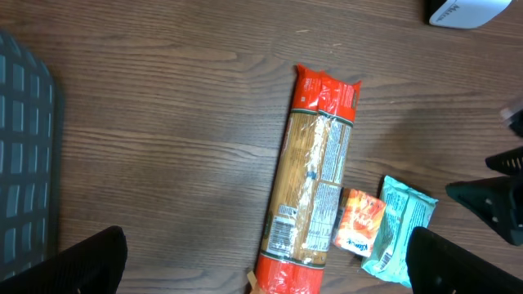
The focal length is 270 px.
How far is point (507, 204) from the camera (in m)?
0.24
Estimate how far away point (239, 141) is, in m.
0.35
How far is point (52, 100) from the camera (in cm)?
30.4
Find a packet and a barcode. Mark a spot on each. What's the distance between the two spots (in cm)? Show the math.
Packet: pixel (362, 208), depth ≈ 33.5 cm
Barcode: pixel (282, 229), depth ≈ 31.7 cm
Difference in the image plane ≈ 10.5 cm
Depth difference = 33.5 − 31.7 = 1.8 cm
Total distance = √(difference in the image plane² + depth difference²) = √(10.5² + 1.8²) = 10.7 cm
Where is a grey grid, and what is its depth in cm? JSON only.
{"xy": [26, 81], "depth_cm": 25.2}
